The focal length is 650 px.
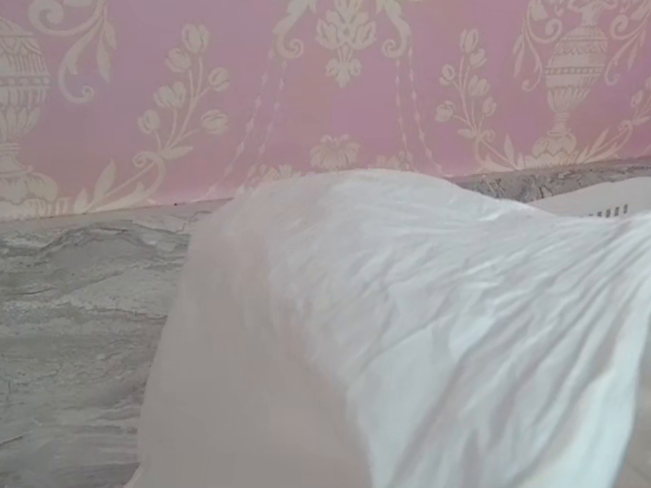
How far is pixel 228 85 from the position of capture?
60.7cm

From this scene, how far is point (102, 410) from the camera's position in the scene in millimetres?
451

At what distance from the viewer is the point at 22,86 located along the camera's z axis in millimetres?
568

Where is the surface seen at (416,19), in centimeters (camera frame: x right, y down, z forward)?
(9.1, -20.2, 61.7)

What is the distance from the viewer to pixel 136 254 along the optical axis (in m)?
0.572

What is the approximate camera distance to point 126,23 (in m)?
0.559

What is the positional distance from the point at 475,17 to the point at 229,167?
278 millimetres

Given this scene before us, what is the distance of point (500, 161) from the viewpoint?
742 millimetres

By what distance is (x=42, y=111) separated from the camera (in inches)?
22.95

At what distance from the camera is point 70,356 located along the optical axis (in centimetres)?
48.5

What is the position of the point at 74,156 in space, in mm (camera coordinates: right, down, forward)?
(-206, -71, 610)

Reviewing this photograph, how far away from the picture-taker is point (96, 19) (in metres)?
0.552

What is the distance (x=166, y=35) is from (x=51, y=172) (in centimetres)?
15.0

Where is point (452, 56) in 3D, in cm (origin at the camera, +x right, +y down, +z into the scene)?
(13.3, -17.9, 65.0)

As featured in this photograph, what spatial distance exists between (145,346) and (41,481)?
0.347 feet
